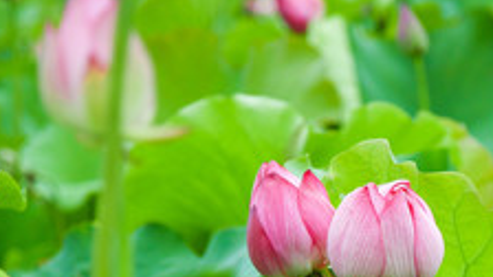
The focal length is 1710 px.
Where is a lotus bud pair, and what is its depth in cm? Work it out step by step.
Position in the image: (344, 236)
Edge pixels: (249, 212), (441, 258)
Size in pixels = √((441 − 249)² + (258 − 212)²) = 197 px
True size ≈ 17.1 cm
Depth = focal length × true size ÷ size in pixels = 1710 × 17.1 ÷ 197 = 148.4 cm
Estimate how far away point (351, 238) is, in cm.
147.0
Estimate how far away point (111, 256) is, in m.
1.092
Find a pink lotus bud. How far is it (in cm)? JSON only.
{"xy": [91, 64], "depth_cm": 106.3}
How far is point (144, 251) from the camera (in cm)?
196.9
